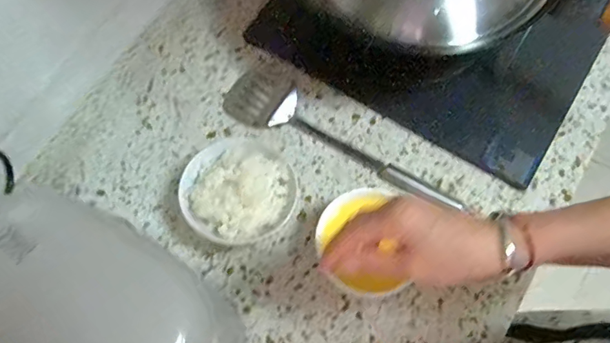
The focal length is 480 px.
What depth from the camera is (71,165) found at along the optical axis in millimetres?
635

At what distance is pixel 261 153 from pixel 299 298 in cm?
18.2

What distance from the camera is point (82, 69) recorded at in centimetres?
63.2

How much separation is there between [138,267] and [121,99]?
24.4 cm

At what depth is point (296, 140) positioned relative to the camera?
2.136 ft

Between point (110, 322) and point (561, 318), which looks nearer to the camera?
point (110, 322)

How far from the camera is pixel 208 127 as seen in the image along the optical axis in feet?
2.167

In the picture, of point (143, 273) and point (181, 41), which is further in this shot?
point (181, 41)

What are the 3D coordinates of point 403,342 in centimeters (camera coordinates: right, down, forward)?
(11.5, 20.1, 53.7)

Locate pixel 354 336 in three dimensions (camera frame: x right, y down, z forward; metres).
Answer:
(0.059, 0.195, 0.543)

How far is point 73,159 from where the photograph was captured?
63.8cm

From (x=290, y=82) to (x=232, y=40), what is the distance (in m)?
0.115

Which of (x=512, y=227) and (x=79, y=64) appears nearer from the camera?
(x=512, y=227)

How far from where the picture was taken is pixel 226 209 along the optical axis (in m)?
0.549

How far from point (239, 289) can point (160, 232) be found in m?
0.124

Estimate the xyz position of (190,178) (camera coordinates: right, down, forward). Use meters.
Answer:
(-0.136, 0.011, 0.583)

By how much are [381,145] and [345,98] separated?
8.2 cm

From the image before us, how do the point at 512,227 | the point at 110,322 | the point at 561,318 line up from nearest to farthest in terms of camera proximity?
the point at 512,227, the point at 110,322, the point at 561,318

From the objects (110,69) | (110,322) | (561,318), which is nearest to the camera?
(110,322)

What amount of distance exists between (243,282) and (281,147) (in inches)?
7.30

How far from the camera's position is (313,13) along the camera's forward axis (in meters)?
0.616

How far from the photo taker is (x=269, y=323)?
554mm

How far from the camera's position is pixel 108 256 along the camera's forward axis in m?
0.546
